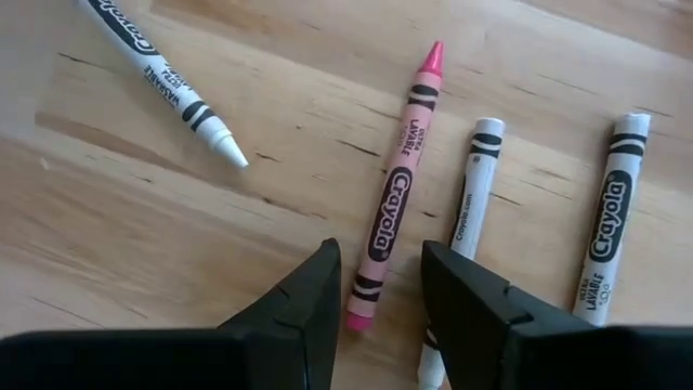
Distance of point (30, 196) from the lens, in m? 0.113 m
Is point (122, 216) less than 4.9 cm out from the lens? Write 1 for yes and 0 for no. 0
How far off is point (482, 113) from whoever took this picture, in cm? 11.7 cm
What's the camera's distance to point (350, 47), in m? 0.117 m
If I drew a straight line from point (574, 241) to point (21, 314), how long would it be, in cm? 18.1 cm
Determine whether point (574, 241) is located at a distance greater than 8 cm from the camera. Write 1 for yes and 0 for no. 1
